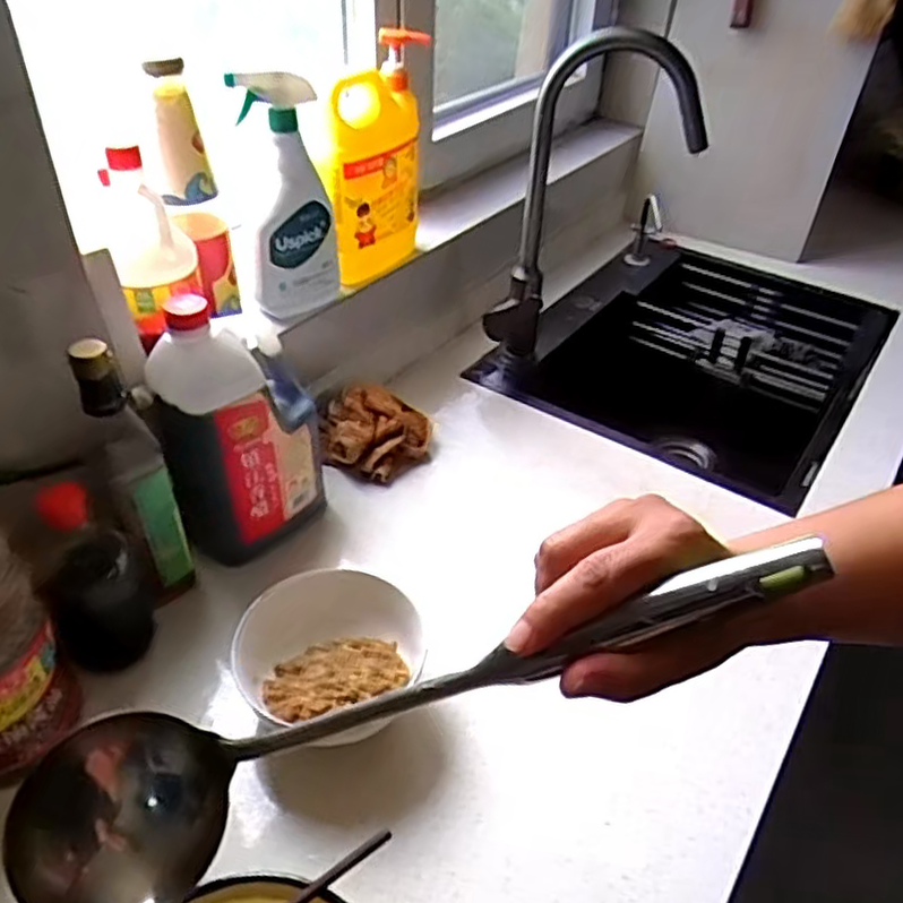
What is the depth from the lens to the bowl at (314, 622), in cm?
65.1
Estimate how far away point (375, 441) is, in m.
0.882
